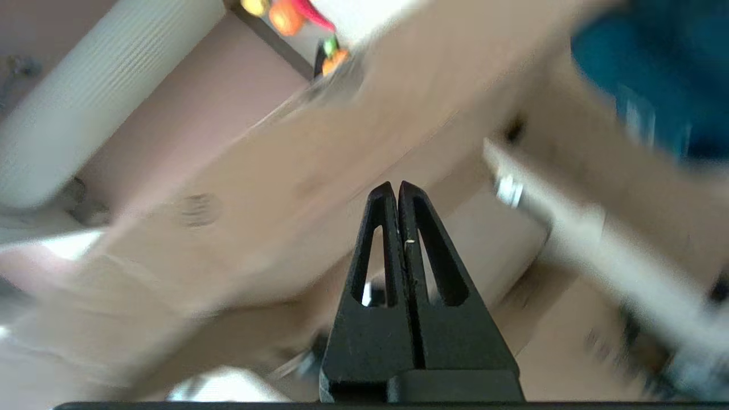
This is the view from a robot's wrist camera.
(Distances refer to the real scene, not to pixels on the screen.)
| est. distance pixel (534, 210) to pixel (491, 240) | 11.9 cm |
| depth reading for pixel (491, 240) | 82.3 cm |
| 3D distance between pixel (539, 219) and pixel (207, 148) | 98.1 cm |
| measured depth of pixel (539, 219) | 84.9 cm |
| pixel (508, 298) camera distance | 106.5 cm |
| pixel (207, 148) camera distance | 116.1 cm |
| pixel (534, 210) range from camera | 83.0 cm |
